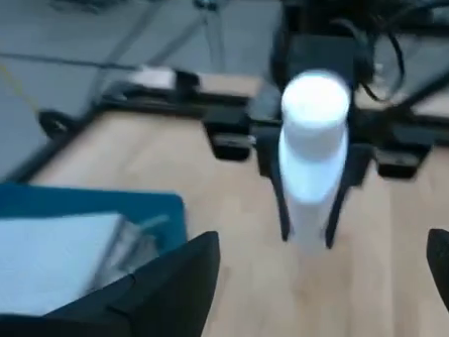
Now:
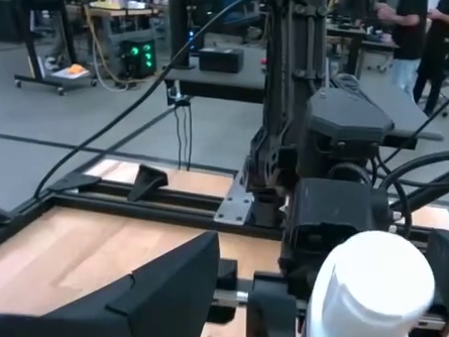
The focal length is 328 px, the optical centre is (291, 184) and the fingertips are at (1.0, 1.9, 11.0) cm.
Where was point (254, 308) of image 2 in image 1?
[261, 148]
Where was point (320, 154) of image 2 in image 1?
[318, 11]
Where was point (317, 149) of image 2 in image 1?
[316, 5]
